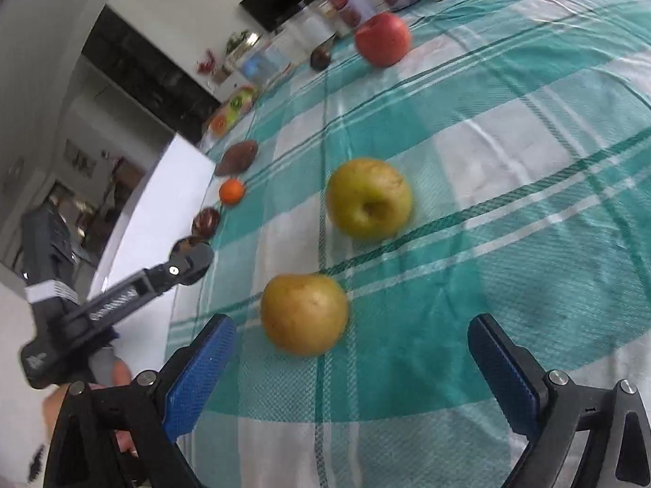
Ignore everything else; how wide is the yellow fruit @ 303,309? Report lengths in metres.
Approx. 0.047 metres
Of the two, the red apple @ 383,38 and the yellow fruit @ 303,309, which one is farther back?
The red apple
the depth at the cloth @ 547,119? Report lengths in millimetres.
Approx. 144 millimetres
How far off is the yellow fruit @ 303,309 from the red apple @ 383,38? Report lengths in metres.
Approx. 0.287 metres
